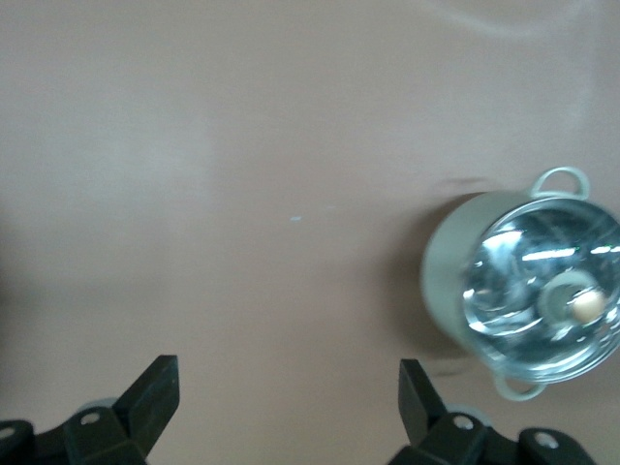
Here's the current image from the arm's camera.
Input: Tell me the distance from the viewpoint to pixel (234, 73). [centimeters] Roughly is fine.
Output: Approximately 53 cm.
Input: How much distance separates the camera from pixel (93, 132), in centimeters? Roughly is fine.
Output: 52 cm, roughly.
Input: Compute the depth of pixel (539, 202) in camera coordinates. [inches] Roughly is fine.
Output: Approximately 18 in.
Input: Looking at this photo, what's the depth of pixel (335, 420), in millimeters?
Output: I'd say 618 mm.
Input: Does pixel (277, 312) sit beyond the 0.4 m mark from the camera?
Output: yes
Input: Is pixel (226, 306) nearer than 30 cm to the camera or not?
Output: no
